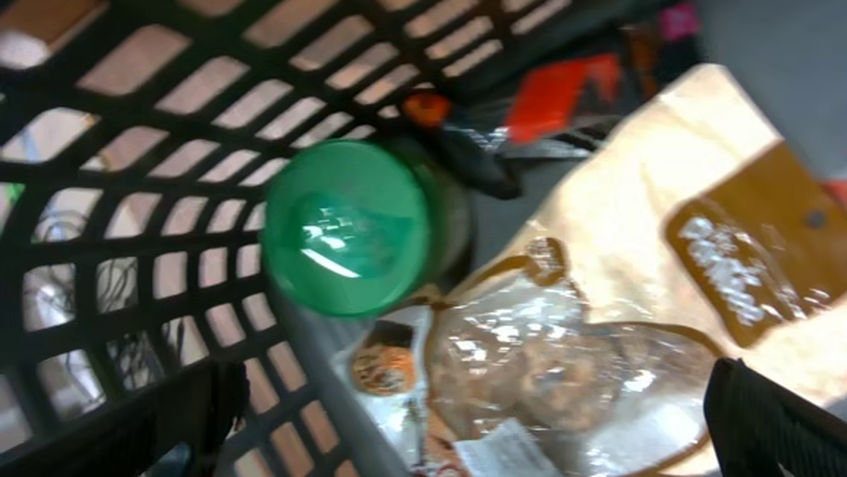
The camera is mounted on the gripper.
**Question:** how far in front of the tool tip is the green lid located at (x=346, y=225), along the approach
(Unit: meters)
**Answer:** About 0.080 meters.

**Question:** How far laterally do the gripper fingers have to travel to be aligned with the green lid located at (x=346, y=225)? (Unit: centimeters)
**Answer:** 4.3 centimeters to the left, roughly.

